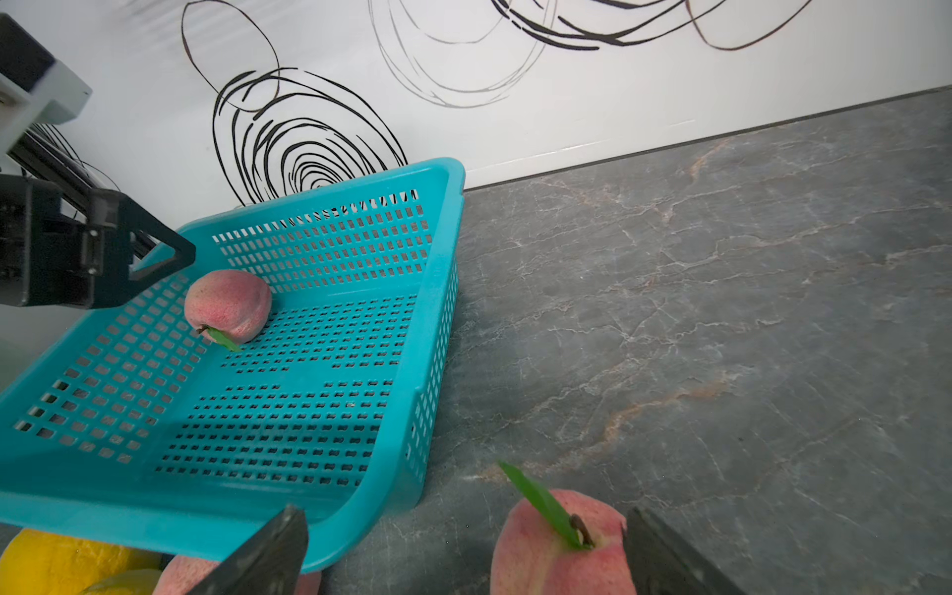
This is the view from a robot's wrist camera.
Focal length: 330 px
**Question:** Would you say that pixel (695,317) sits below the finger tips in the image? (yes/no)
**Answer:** No

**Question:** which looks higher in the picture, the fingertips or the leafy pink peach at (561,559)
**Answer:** The fingertips

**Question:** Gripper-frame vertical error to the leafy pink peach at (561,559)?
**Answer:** 2.0 in down

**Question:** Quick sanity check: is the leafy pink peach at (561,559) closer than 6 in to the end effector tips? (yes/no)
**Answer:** Yes

